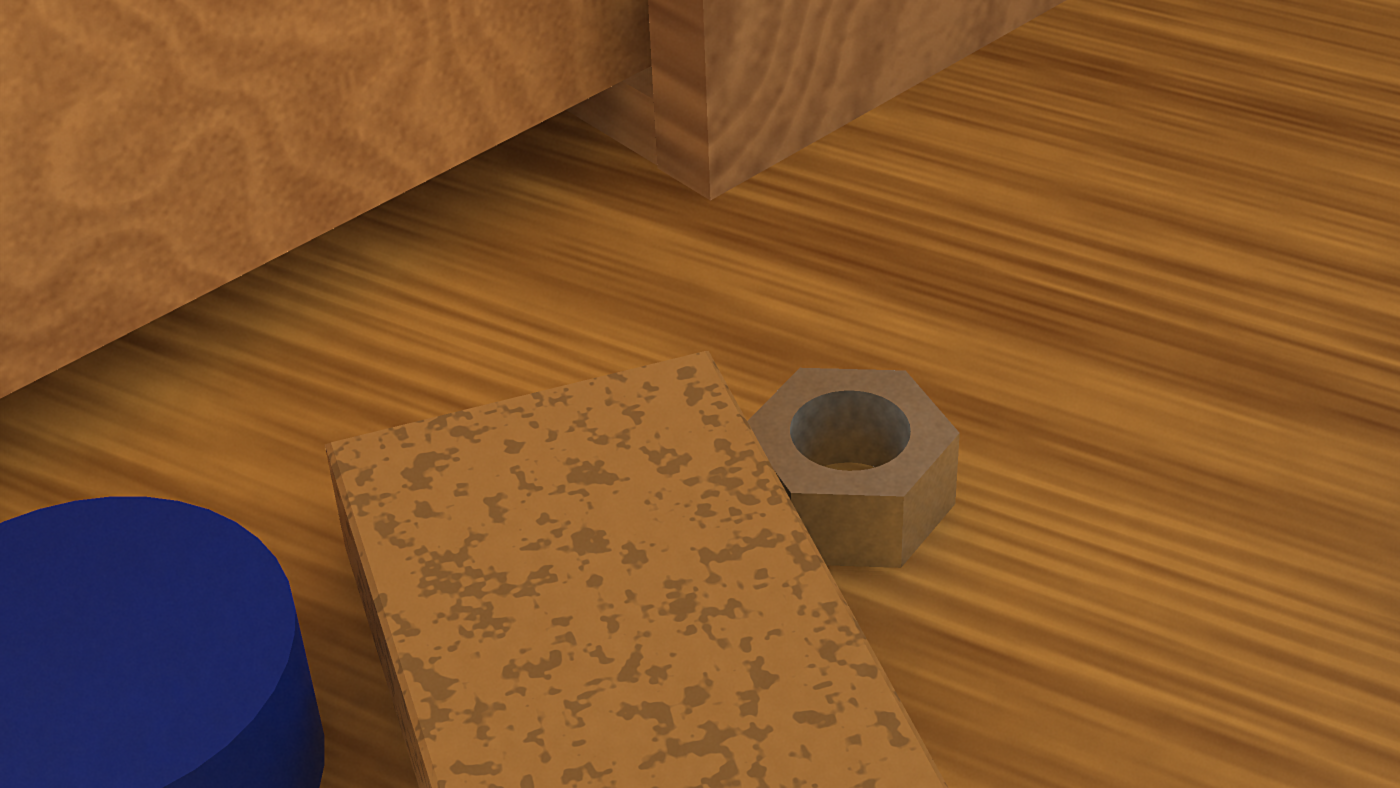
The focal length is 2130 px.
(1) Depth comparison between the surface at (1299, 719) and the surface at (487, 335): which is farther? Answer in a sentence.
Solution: Ranking the surface at (1299, 719) and the surface at (487, 335) by depth, the farther comes out as the surface at (487, 335).
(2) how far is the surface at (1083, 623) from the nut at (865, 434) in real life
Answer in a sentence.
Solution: The surface at (1083, 623) lies at a distance from the nut at (865, 434) of about 0.042 metres.
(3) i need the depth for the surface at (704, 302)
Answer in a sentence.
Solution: The estimated depth of the surface at (704, 302) from the camera is 0.334 metres.
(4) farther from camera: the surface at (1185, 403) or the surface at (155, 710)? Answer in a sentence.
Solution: Of the surface at (1185, 403) and the surface at (155, 710), the more distant from the viewpoint is the surface at (1185, 403).
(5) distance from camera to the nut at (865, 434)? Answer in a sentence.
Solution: The camera sees the nut at (865, 434) at a depth of 0.301 metres.
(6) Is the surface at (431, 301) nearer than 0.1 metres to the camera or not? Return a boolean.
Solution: False
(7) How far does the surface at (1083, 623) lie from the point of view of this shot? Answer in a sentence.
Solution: The distance from the camera to the surface at (1083, 623) is 0.280 metres.
